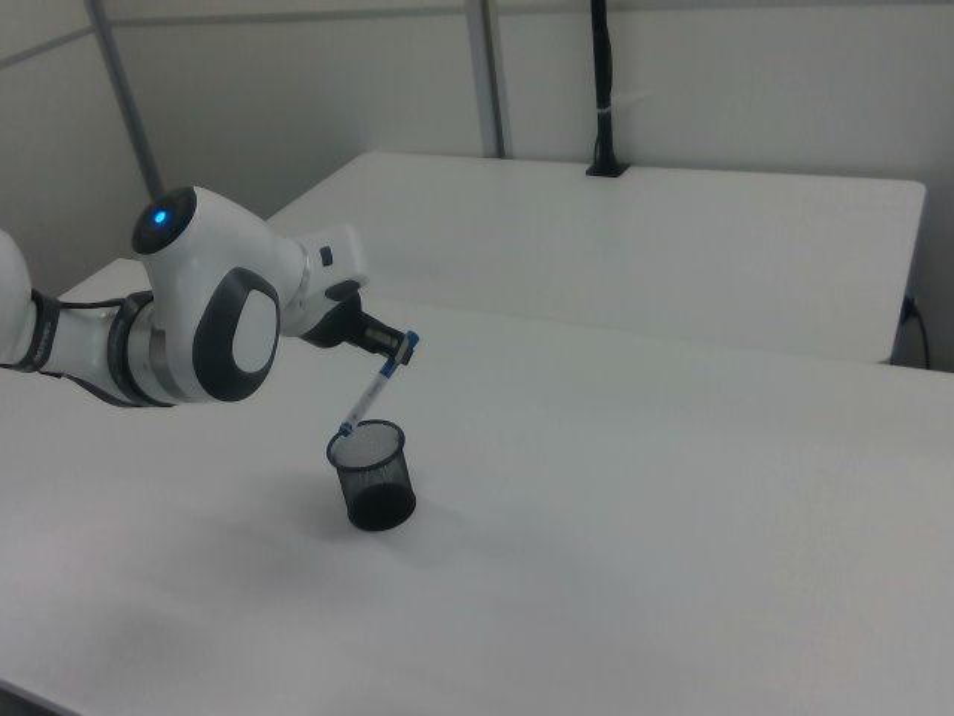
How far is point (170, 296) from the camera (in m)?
0.743
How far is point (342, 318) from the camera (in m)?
0.902
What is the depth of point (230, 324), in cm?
74.6
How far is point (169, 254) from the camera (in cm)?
73.5
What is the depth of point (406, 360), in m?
1.024
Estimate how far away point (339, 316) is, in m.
0.898
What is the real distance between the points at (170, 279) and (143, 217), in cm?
6.8
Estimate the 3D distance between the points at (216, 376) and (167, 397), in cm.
6.5
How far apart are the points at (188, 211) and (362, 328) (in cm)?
24.0
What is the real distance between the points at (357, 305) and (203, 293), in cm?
20.1
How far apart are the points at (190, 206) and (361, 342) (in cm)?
26.7
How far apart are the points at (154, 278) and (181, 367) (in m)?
0.077
